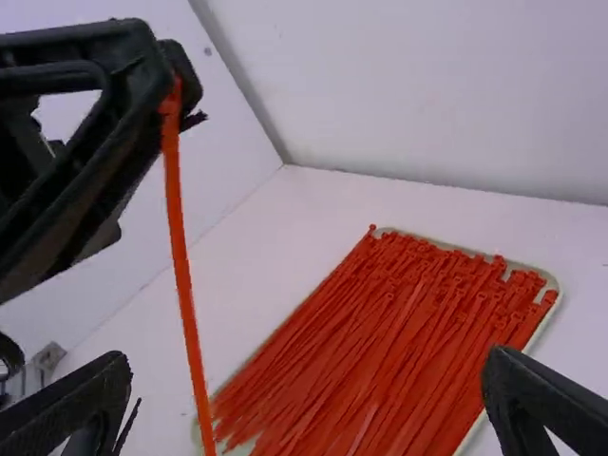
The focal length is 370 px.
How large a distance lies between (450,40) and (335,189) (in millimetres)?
335

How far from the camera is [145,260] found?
762 millimetres

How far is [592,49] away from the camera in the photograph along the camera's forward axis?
0.351 meters

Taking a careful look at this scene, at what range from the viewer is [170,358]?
1.843 feet

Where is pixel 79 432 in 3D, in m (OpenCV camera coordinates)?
(-0.050, 0.044, 0.082)

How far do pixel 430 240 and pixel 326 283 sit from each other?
15.1cm

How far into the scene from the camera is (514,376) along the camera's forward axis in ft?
0.266

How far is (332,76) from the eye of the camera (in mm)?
632

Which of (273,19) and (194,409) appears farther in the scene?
(273,19)

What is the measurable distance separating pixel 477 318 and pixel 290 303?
251 mm

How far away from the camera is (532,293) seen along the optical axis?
369 mm

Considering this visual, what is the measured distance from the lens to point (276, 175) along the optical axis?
2.950 feet

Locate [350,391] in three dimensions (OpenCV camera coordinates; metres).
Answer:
(0.046, 0.164, 0.381)

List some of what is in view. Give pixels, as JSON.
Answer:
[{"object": "single red cable tie", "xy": [181, 286]}]

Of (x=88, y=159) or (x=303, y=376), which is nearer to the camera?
(x=88, y=159)

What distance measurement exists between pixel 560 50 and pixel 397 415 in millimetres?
392

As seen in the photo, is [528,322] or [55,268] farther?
[528,322]

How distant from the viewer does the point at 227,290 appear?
0.629 meters
